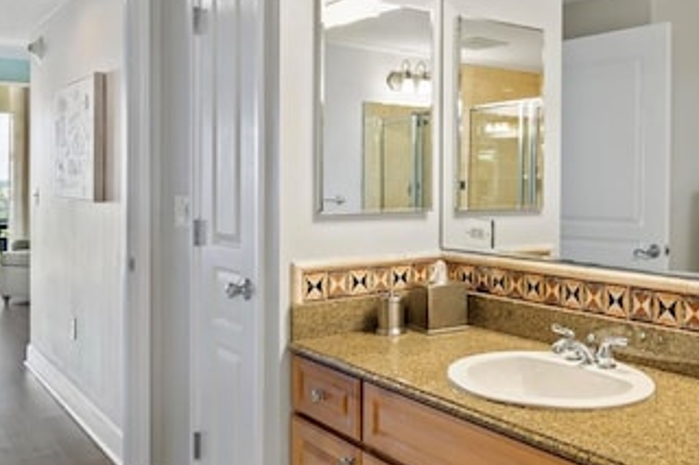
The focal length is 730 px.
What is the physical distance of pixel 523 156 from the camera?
225 centimetres

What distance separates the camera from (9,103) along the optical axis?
8796mm

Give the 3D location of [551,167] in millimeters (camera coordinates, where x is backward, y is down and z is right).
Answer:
(-2137, -197, 609)

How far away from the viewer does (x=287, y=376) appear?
7.57 feet

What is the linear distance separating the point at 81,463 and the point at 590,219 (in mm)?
2756

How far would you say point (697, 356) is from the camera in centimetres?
166

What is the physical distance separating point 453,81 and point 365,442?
121cm

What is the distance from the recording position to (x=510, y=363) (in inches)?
76.4

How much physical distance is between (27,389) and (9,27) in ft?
9.72

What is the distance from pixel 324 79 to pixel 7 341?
5.01 m

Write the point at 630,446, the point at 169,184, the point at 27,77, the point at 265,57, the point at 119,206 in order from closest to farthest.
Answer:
1. the point at 630,446
2. the point at 265,57
3. the point at 169,184
4. the point at 119,206
5. the point at 27,77

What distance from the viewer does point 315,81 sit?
7.45 feet

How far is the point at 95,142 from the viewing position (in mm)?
4026

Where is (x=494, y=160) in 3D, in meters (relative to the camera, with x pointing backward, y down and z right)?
(-2.35, -0.24, 0.48)

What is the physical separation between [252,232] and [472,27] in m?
0.99

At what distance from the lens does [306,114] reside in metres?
2.27

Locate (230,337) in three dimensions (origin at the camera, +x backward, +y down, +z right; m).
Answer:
(-2.59, 0.34, -0.38)

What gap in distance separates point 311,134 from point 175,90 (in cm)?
93

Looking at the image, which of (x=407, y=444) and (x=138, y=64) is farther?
(x=138, y=64)

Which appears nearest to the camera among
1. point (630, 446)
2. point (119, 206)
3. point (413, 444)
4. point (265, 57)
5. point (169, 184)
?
point (630, 446)

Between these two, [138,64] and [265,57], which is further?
[138,64]

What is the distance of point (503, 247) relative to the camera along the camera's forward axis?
232 centimetres

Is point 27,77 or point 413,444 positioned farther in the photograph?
point 27,77
